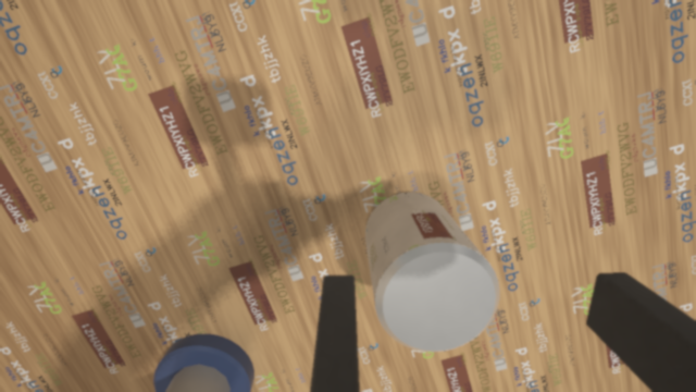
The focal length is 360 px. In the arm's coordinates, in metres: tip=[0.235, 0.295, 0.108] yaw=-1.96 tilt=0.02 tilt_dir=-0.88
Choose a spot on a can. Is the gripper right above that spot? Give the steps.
Can: at (427, 274)
Spot straight below the gripper: (391, 166)
Gap right in the image ≈ 0.007 m
Gap up in the image ≈ -0.038 m
Image right, in the arm's axes = (cos(yaw), sin(yaw)) = (cos(-1.96), sin(-1.96)) = (-0.379, -0.925)
Image up, in the arm's axes = (-sin(yaw), cos(yaw)) = (0.925, -0.379)
Move = gap right × image right + gap up × image up = 0.007 × (-0.379, -0.925) + (-0.038) × (0.925, -0.379) = (-0.038, 0.008) m
Target = tip + move = (0.235, 0.295) + (-0.038, 0.008) = (0.197, 0.303) m
Length of the move = √((-0.038)² + 0.008²) = 0.039 m
Lined up (within 0.02 m)? 0.039 ≥ 0.02, so no
